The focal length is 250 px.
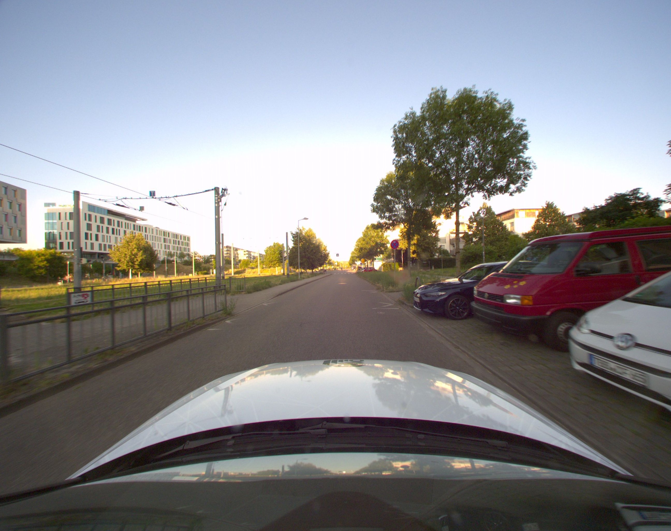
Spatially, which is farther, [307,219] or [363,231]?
[363,231]

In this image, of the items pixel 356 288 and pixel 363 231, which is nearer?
pixel 356 288

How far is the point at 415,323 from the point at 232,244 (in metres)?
44.7

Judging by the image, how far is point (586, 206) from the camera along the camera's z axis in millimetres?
15905

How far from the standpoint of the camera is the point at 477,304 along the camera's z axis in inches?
208

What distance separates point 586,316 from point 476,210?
4685cm

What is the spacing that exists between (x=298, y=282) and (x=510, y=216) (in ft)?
215

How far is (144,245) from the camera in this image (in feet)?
180

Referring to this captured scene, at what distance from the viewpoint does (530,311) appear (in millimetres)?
4141

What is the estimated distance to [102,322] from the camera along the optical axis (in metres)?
7.13

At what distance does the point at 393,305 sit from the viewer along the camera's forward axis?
9.63 meters

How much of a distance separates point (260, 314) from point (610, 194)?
68.4ft

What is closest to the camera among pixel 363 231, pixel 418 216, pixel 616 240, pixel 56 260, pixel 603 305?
pixel 603 305

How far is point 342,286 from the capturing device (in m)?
19.2

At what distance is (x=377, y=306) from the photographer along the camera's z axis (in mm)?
9388

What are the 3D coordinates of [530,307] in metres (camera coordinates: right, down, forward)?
(3.14, 0.70, 4.15)

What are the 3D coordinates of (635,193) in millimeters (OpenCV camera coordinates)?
(16515, -3905, 14051)

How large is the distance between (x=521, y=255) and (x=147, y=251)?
2666 inches

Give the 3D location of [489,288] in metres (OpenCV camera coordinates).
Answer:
(2.94, 0.48, 4.95)

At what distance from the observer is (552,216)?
144 feet

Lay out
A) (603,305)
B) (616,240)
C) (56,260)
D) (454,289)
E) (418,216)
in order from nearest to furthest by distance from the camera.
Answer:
1. (603,305)
2. (616,240)
3. (454,289)
4. (418,216)
5. (56,260)

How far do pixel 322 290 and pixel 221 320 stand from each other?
30.1 feet

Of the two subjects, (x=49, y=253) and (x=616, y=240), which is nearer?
(x=616, y=240)
